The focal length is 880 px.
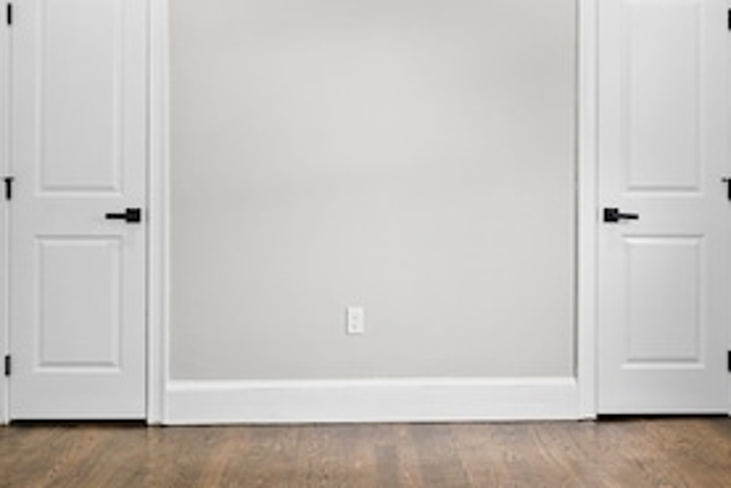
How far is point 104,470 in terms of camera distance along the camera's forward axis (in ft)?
11.4

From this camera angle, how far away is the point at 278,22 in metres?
3.92

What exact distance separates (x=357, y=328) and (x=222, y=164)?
961 mm

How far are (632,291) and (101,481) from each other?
239 centimetres

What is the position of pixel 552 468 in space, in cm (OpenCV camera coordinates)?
(72, 84, 346)

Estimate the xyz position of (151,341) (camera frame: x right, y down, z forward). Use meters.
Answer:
(-0.95, 0.42, 4.03)

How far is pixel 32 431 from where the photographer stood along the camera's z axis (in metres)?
3.99

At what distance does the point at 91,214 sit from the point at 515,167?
193 centimetres

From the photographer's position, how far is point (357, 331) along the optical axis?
13.3 feet

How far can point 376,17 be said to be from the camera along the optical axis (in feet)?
12.9

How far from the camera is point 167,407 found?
4045 millimetres

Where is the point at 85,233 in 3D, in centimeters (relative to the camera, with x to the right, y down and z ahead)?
(-125, -6, 399)

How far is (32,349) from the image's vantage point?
4.04 m

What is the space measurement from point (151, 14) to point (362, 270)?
1.50 metres

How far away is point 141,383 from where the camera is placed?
160 inches

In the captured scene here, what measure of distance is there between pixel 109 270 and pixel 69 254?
190 mm

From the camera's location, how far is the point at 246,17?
3910 millimetres

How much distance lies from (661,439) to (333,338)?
1.47 meters
